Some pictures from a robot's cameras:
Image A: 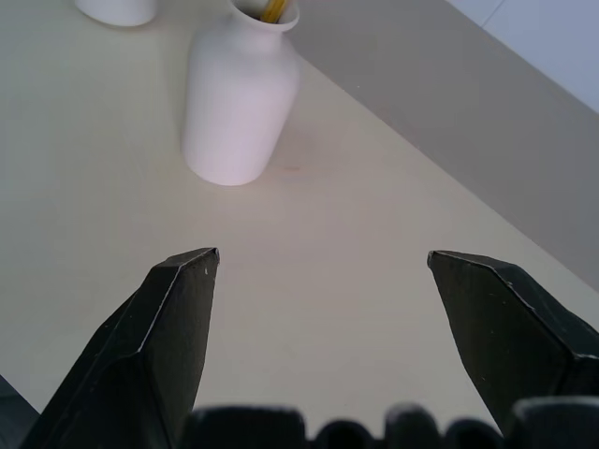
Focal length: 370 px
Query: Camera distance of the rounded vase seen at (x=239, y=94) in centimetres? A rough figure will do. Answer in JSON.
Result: {"answer_cm": 24}
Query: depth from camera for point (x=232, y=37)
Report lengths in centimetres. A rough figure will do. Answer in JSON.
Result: {"answer_cm": 22}
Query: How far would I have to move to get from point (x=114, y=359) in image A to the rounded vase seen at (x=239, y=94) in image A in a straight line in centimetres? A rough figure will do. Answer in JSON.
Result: {"answer_cm": 21}
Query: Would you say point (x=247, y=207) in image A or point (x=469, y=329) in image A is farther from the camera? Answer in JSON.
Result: {"answer": "point (x=247, y=207) in image A"}
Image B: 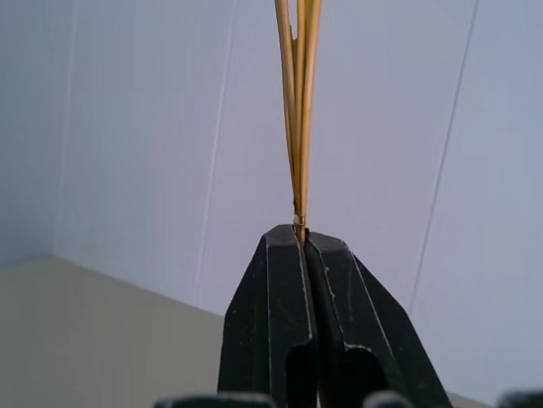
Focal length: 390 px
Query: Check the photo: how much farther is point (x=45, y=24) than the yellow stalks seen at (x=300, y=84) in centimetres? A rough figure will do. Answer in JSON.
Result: {"answer_cm": 79}
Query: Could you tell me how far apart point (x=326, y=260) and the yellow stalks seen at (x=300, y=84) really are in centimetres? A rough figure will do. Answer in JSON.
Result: {"answer_cm": 4}
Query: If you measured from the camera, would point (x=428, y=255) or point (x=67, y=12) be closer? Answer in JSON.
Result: {"answer": "point (x=428, y=255)"}
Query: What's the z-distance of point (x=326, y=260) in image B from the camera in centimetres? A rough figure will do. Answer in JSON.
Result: {"answer_cm": 8}
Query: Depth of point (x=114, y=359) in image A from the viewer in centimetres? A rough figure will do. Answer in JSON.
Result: {"answer_cm": 6}
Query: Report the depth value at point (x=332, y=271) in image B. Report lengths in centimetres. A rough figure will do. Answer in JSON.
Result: {"answer_cm": 7}
